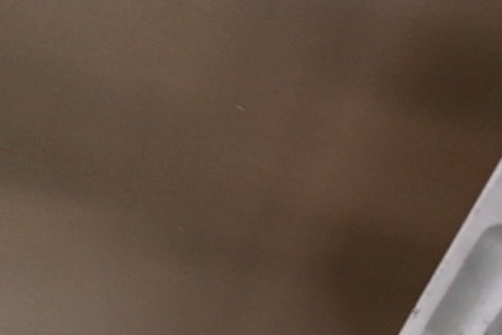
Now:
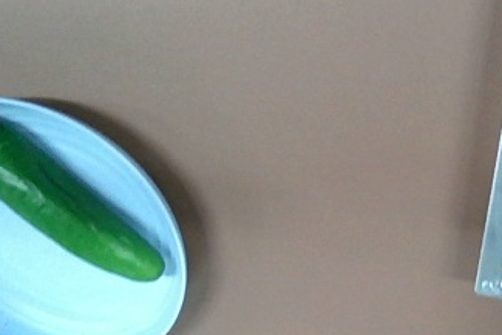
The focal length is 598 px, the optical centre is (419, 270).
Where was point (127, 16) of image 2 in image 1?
out of view
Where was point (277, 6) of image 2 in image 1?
out of view
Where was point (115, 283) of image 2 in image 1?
out of view
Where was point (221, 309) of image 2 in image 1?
out of view
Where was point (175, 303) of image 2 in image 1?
out of view
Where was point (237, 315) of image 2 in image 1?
out of view
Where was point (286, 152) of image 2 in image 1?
out of view
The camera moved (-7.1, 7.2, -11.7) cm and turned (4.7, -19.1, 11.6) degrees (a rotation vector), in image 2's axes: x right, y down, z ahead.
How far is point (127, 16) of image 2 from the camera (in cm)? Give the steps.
Same point in image 1: out of view, so can't triangulate
Depth ≈ 38.9 cm
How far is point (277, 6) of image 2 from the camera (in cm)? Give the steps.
Same point in image 1: out of view, so can't triangulate
Depth ≈ 38.1 cm
